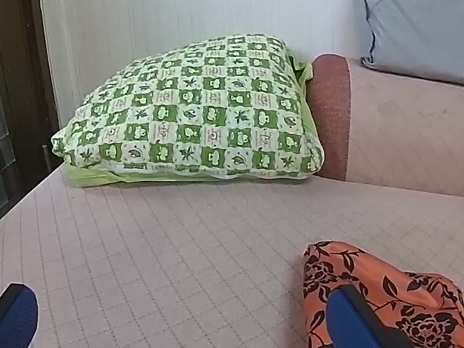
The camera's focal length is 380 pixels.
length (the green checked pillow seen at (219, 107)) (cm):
48
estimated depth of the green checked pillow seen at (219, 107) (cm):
71
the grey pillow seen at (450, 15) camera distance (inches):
27
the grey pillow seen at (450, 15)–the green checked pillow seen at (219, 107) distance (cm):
65
